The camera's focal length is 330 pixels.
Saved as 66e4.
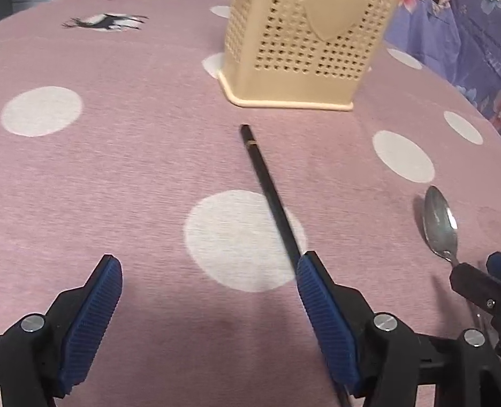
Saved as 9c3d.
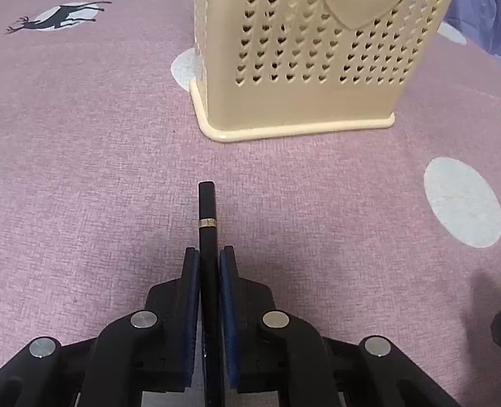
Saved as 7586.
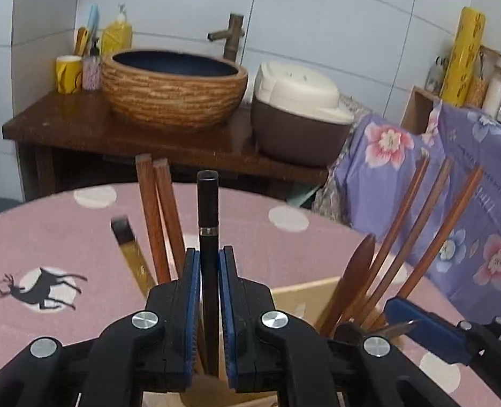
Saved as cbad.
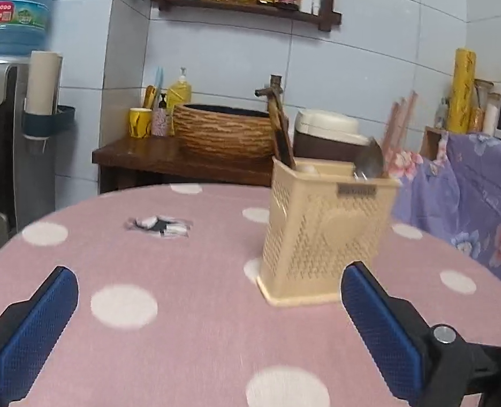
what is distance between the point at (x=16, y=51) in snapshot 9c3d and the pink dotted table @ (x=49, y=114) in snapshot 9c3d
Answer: 112 millimeters
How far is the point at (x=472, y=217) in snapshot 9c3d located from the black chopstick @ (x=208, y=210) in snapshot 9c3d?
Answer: 163 millimeters
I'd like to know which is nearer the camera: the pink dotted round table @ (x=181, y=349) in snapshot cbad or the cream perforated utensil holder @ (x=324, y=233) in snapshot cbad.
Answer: The pink dotted round table
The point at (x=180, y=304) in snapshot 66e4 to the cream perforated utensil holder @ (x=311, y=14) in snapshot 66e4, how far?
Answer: 217 millimeters
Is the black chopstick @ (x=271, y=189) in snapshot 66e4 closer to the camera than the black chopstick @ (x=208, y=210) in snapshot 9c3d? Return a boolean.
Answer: False
